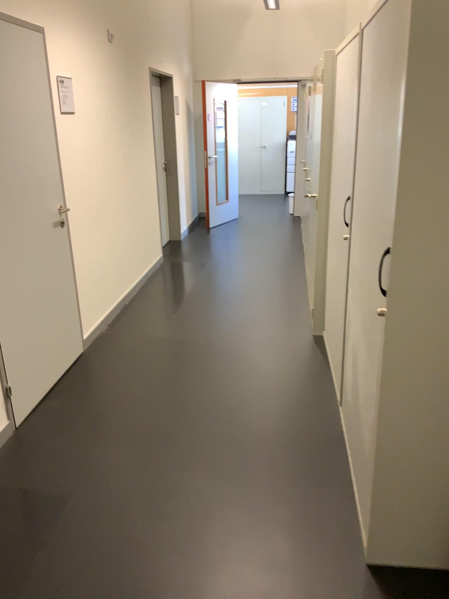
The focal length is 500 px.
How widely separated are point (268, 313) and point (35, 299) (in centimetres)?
191

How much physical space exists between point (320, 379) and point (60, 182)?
2005 millimetres

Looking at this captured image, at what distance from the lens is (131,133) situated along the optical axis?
450cm

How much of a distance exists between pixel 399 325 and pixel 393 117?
0.61m

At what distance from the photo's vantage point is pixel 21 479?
2.24 m

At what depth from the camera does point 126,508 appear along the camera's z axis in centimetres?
207

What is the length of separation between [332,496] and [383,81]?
1620 mm

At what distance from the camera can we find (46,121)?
287 centimetres

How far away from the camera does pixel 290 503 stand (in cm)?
208

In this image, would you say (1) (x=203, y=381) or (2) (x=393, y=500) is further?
(1) (x=203, y=381)

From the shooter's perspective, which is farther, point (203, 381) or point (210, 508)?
point (203, 381)

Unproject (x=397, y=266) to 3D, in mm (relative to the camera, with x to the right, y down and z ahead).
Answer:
(503, -76, 1438)

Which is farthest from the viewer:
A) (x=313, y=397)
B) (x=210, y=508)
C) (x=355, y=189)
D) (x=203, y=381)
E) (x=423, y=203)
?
(x=203, y=381)

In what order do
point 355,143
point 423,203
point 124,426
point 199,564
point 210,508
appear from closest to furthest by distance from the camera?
1. point 423,203
2. point 199,564
3. point 210,508
4. point 355,143
5. point 124,426

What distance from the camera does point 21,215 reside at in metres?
2.66

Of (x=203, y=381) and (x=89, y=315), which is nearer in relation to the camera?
(x=203, y=381)

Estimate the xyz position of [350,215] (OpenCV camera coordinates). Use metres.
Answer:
(0.59, -0.36, 2.29)

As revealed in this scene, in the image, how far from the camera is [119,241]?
14.2ft

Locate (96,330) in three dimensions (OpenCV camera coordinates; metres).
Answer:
(-0.97, 0.28, 3.80)

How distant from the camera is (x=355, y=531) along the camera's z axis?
1941 mm

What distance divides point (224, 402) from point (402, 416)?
1.37m

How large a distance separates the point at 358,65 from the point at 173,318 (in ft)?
7.87

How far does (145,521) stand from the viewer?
2.00 metres
